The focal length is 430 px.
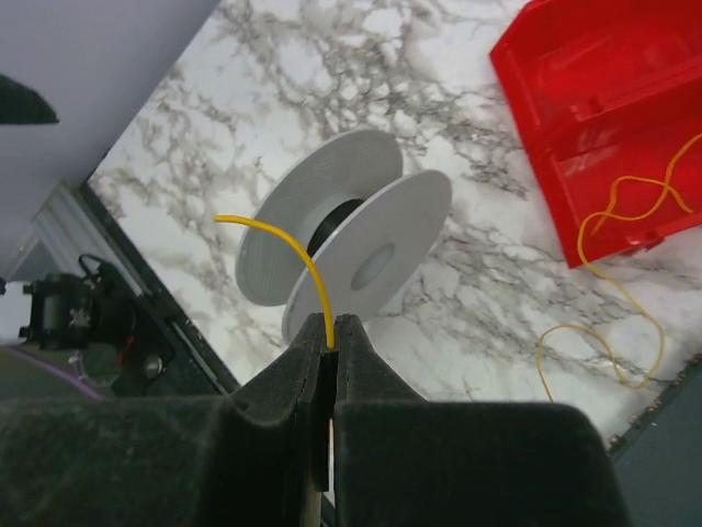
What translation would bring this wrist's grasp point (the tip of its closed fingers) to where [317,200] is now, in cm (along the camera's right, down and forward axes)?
(-2.4, -7.4, 21.3)

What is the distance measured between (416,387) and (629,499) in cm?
19.9

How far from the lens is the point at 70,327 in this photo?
0.488m

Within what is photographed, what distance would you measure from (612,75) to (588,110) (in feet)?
0.369

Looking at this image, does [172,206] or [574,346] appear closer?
[574,346]

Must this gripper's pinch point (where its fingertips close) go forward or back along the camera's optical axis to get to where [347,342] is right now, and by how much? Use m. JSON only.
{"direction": "back", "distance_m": 0.040}

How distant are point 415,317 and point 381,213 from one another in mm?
182

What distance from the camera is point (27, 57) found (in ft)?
1.883

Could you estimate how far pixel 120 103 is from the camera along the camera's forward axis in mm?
694

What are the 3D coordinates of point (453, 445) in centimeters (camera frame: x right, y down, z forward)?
(0.7, 1.3, 3.2)

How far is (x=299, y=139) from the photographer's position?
557mm

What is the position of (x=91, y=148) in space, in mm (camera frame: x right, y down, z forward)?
(-436, -194, 709)

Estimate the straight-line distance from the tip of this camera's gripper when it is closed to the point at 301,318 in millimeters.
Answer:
190

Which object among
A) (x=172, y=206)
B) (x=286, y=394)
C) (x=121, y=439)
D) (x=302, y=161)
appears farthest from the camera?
(x=172, y=206)

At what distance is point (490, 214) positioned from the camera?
0.452 meters

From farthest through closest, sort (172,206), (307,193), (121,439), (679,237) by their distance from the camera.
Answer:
(172,206), (679,237), (307,193), (121,439)

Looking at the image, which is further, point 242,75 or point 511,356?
point 242,75

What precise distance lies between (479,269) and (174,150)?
472mm

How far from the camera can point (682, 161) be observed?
0.393 metres

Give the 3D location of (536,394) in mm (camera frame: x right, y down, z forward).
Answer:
(174, 123, 408)

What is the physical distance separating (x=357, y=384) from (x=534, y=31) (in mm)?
456

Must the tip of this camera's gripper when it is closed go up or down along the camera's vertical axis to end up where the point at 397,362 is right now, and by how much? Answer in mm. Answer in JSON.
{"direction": "down", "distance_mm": 84}

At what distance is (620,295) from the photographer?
39.7 cm

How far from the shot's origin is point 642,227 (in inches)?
15.57

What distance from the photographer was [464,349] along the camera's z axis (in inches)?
17.30

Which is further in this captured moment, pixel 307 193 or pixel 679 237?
pixel 679 237

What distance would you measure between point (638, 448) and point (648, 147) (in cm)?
27.1
